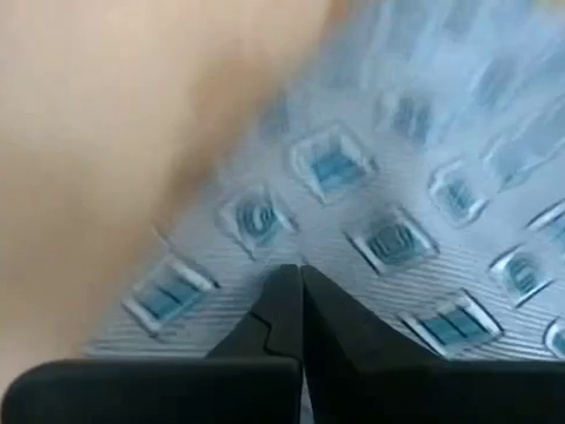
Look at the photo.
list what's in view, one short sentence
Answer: A patterned grey-blue cloth, a plain tan surface, and the black gripper fingers.
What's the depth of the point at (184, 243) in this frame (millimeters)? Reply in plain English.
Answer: The range from the camera to the point at (184, 243) is 121 mm.
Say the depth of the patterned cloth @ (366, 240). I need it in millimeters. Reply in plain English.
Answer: Along the camera's viewing axis, the patterned cloth @ (366, 240) is 136 mm out.
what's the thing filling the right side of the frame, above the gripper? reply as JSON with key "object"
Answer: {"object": "light grey-blue cloth with a printed pattern of small blue squarish shapes"}
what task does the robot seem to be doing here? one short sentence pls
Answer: It looks like the gripper is handling or about to grasp a piece of fabric.
